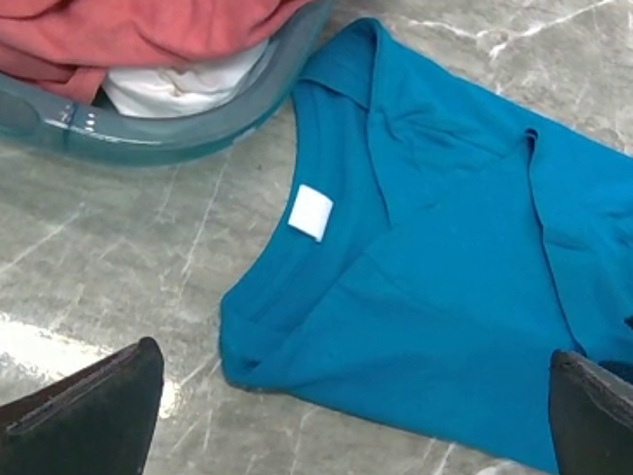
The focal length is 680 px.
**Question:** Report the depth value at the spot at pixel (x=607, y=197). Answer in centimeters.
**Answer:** 45.7cm

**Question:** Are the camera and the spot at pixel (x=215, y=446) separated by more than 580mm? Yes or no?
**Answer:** no

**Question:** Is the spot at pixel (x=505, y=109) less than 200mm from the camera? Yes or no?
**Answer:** no

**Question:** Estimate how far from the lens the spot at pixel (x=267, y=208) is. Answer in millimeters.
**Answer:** 389mm

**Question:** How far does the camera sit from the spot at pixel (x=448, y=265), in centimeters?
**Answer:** 40.7cm

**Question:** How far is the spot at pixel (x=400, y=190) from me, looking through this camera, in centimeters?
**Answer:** 41.5cm

